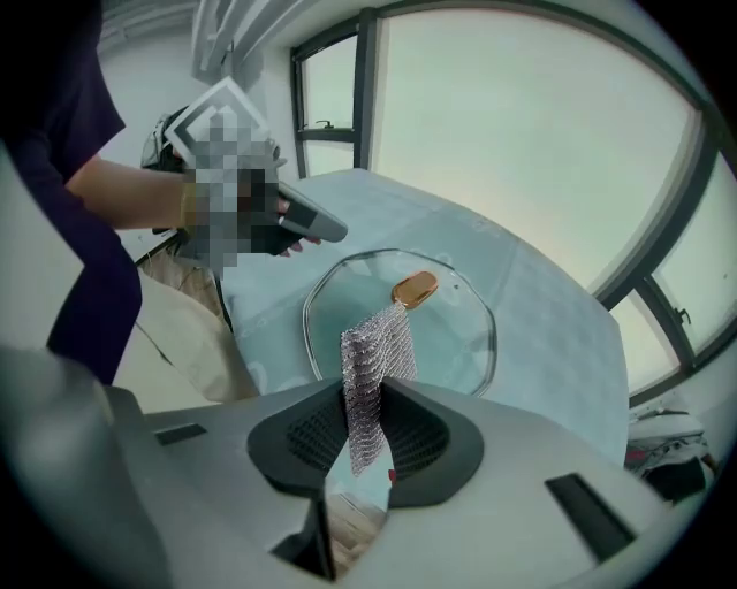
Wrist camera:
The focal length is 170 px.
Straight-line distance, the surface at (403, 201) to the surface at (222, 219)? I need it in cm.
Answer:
approx. 55.5 cm
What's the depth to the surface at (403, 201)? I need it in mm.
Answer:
approx. 545 mm
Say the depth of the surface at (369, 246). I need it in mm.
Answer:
approx. 369 mm
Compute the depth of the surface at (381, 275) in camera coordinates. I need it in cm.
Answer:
approx. 31.5 cm
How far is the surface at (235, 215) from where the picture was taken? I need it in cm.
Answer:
approx. 11.2 cm
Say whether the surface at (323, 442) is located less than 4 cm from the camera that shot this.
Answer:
no
